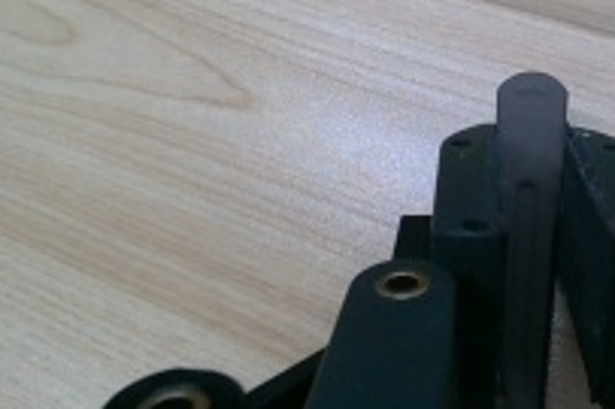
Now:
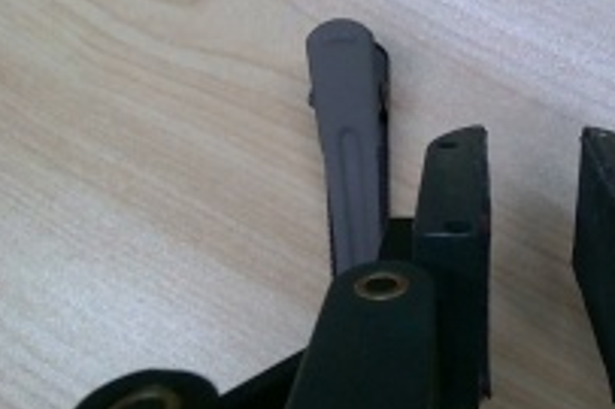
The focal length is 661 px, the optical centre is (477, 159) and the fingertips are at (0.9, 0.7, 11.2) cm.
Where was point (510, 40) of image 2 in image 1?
[363, 49]
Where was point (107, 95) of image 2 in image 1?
out of view
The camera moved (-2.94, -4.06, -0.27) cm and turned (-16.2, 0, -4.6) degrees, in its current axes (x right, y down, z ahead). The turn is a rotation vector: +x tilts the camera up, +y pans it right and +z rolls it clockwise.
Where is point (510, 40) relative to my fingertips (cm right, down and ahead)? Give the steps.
Same point in image 1: (363, 49)
Lens distortion: small
Without the rotation = (363, 49) rotated by (16.2, 0, 4.6) degrees = (370, -168)
Disparity in y = -168 - 40 = -208 px
Pixels from centre = -168 - 159 = -327 px
Depth = (focal length · move down - pixels from centre · move ahead) / disparity = (661 · (-4.06) - (-327) · (-0.27)) / (-208) = (-2683.66 - 88.29) / (-208) = -2771.95 / (-208) = 13.3 cm
Right of the camera = (x - centre x) · depth / focal length = (510 - 477) · 13.3 / 661 = 0.7 cm
Down from the camera = (y - centre y) · depth / focal length = (40 - 159) · 13.3 / 661 = -2.4 cm
From the fingertips = (right, down, depth) - fingertips = (0.7, -2.4, 13.3) - (0.9, 0.7, 11.2) = (-0.2, -3.1, 2.1) cm
Would the fingertips close on that exact spot? no
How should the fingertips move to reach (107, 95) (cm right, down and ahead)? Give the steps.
Same point in image 1: out of view, so can't triangulate
Estimated depth ≈ 13.0 cm
Right of the camera = (x - centre x) · depth / focal length = (107 - 477) · 13.0 / 661 = -7.3 cm
Down from the camera = (y - centre y) · depth / focal length = (95 - 159) · 13.0 / 661 = -1.3 cm
From the fingertips = (right, down, depth) - fingertips = (-7.3, -1.3, 13.0) - (0.9, 0.7, 11.2) = (-8.2, -2.0, 1.8) cm
Would the fingertips close on that exact spot? no
